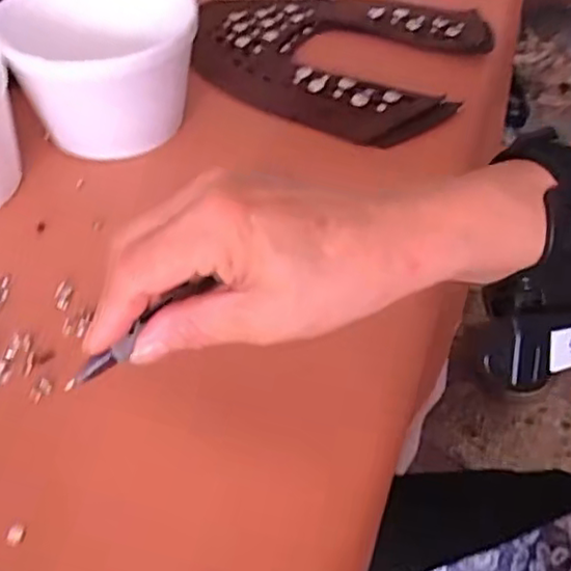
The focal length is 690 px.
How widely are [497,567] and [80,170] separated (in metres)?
0.360

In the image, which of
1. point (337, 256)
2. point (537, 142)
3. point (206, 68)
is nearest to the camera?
point (337, 256)

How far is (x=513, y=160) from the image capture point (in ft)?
0.953

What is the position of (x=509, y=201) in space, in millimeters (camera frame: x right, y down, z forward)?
(90, -34, 268)

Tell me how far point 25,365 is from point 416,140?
0.910ft

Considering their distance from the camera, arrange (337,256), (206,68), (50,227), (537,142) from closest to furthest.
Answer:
(337,256), (537,142), (50,227), (206,68)

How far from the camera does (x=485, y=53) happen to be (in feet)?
1.657

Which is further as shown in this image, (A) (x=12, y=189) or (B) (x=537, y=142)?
(A) (x=12, y=189)

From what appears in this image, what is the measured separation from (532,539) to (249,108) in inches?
13.44

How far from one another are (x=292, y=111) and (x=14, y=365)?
254mm

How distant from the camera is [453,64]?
1.667 ft

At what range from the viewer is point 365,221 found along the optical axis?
0.254 meters

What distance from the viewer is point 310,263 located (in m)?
0.245

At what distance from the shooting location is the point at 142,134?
1.493 feet

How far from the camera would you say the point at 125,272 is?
0.827 ft

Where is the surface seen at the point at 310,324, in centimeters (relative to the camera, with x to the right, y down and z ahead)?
(1.0, 1.4, 25.6)

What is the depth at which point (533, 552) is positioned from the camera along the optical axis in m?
0.417

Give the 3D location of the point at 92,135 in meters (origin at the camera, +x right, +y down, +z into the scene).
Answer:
(-0.123, -0.098, 0.448)

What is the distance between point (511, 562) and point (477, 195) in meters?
0.260

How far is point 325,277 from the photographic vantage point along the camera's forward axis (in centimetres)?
24.7

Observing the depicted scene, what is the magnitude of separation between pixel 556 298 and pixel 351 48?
325 millimetres
